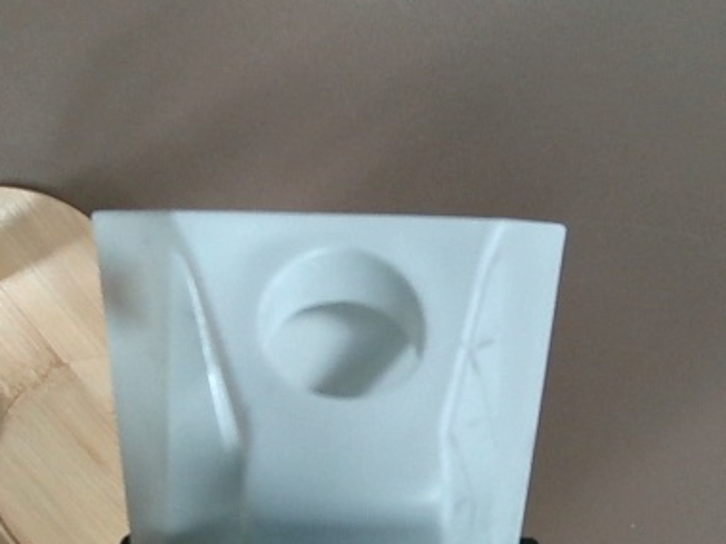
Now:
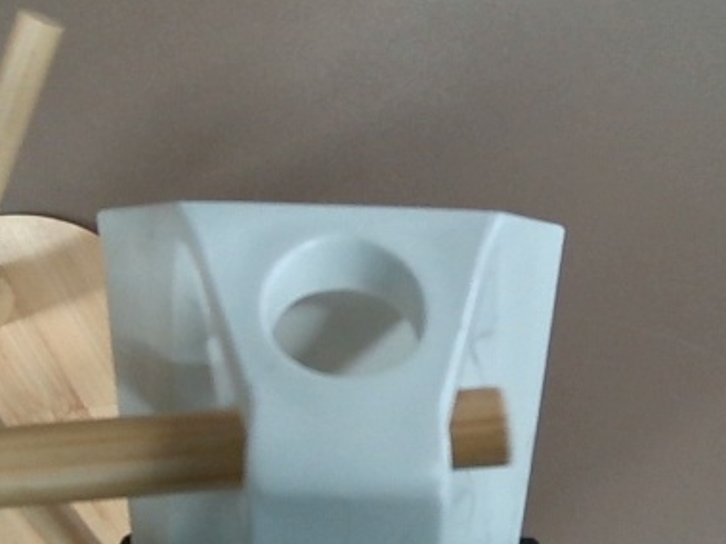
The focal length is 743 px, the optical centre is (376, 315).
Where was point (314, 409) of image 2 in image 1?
moved
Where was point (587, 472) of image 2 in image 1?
[607, 385]
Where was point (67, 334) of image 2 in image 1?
[36, 297]
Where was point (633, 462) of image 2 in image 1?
[660, 372]
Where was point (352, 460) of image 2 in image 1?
moved
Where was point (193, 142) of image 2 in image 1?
[135, 90]
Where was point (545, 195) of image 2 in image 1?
[529, 95]
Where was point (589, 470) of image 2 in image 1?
[609, 383]
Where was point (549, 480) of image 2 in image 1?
[563, 396]
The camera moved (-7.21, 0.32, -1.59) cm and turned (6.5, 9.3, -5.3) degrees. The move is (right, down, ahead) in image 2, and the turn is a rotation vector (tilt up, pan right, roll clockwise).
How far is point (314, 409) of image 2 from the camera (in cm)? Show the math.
Same point in image 1: it moved, so can't triangulate
Estimated depth ≈ 11.4 cm
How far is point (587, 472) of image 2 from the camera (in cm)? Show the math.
Same point in image 1: (607, 385)
Lens distortion: small
Without the rotation = (607, 385) rotated by (-6.5, -9.3, 5.3) degrees = (472, 483)
Parallax in x = 472 − 587 = -115 px
Pixels from centre = 472 − 376 = 96 px
Depth = (focal length × move right − pixels from centre × move ahead) / parallax = (743 × (-7.21) − 96 × (-1.59)) / (-115) = (-5357.03 − (-152.64)) / (-115) = -5204.39 / (-115) = 45.3 cm
